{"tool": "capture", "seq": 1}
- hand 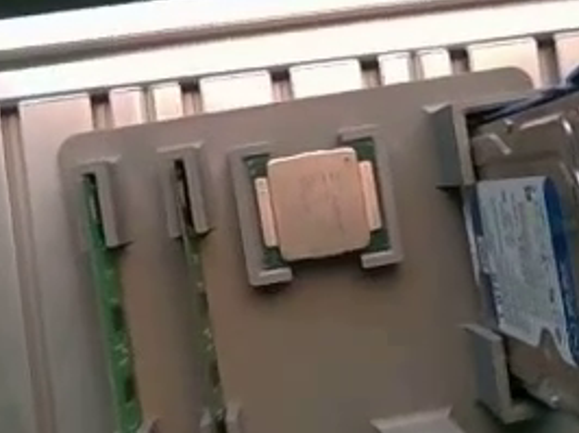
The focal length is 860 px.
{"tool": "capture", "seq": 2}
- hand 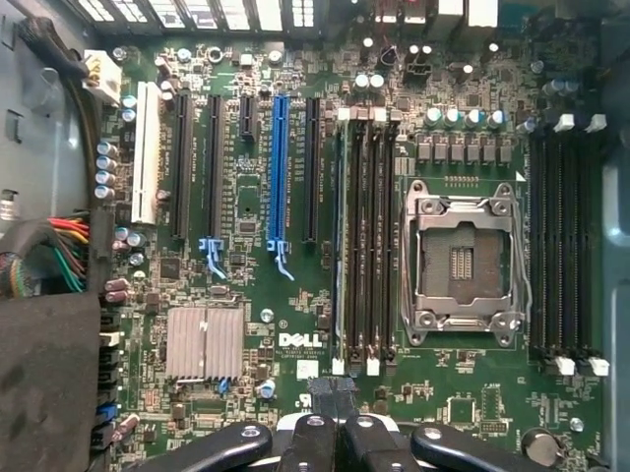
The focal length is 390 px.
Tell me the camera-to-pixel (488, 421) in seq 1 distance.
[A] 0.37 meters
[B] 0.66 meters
[A]

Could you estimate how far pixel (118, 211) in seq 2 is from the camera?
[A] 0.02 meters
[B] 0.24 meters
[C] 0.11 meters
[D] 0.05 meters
[B]

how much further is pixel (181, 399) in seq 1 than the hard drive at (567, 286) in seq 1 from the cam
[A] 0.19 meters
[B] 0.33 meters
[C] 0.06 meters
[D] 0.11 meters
[D]

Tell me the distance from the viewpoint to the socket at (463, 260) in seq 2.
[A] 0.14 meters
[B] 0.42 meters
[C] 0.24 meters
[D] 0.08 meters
[C]

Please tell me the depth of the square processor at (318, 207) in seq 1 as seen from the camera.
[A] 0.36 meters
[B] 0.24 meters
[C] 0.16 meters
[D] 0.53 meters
[A]

